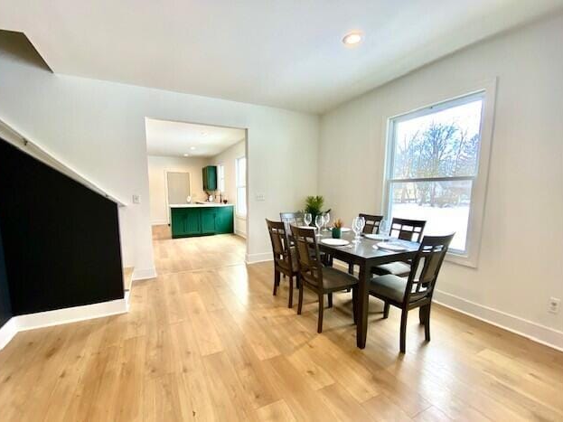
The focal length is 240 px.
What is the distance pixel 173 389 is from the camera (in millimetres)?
1520

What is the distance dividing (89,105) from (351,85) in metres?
3.40

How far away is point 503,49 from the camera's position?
2.21m

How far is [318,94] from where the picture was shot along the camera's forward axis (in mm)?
3590

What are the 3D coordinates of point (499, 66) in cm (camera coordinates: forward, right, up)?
(224, 202, 134)

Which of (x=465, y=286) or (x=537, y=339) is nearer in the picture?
(x=537, y=339)

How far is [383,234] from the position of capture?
2906 mm

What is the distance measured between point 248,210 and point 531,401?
3.59m

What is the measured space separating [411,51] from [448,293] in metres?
2.61

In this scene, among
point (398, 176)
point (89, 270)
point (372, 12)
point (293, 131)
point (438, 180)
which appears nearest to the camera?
point (372, 12)

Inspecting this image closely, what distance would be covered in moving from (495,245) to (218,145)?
6.32 metres

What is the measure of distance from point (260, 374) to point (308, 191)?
11.3 feet

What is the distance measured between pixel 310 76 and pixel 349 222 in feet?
7.43

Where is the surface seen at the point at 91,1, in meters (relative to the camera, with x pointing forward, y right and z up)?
(1.75, -1.40, 1.55)

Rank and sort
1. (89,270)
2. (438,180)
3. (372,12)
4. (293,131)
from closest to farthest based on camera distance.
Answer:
(372,12)
(89,270)
(438,180)
(293,131)

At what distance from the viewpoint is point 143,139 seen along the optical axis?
10.8 feet

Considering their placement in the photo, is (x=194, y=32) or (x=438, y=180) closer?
(x=194, y=32)

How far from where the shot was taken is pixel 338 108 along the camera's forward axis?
4.13 meters

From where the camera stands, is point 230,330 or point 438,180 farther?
point 438,180

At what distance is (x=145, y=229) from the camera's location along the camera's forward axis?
11.1 feet

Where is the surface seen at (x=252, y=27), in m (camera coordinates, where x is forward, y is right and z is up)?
(2.07, -0.25, 1.59)

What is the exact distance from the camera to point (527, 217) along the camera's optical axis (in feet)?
6.94

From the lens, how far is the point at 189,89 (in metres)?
3.33
